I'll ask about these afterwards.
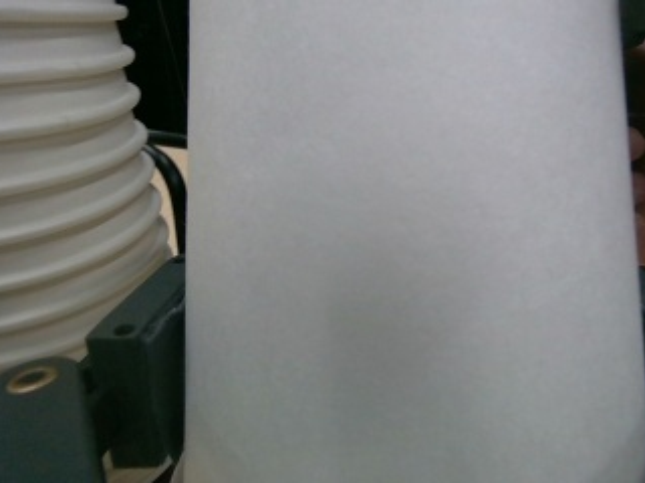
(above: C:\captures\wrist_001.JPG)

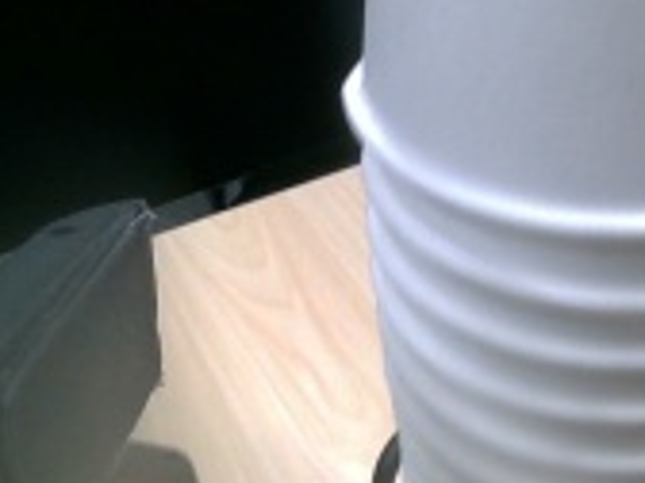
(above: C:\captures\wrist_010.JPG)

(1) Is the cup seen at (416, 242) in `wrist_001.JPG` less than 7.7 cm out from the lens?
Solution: Yes.
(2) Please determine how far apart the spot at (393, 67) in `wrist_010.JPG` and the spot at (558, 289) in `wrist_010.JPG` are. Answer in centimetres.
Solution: 4.3 cm.
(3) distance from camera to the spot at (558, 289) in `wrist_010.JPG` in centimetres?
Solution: 12.2 cm.
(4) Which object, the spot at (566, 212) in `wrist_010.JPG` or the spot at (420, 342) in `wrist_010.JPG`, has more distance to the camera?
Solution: The spot at (420, 342) in `wrist_010.JPG`.
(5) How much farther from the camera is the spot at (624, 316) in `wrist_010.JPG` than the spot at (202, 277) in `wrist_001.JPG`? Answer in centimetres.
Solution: 6.2 cm.
